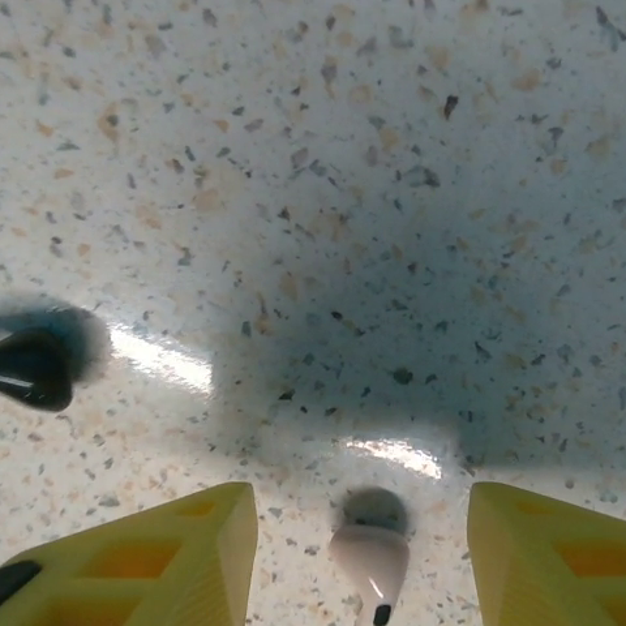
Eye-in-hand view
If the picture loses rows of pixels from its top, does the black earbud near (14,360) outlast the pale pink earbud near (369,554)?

No.

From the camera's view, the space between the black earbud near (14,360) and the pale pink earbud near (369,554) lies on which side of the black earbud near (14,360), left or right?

Right.

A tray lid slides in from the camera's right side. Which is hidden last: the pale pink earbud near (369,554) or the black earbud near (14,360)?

The black earbud.

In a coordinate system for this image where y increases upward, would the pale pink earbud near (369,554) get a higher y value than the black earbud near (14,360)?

No.

